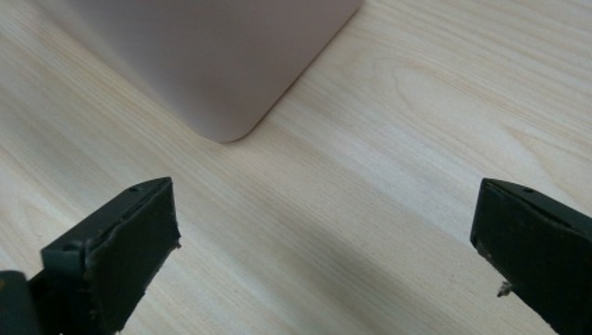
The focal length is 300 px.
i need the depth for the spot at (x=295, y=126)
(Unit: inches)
around 7.0 in
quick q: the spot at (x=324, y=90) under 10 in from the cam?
yep
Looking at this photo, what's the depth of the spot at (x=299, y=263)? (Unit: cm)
around 15.2 cm
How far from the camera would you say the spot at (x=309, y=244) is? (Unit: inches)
around 6.1 in
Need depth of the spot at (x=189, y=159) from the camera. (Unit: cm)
around 17.5 cm
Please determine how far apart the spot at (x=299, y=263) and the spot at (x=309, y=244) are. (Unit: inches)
around 0.4 in
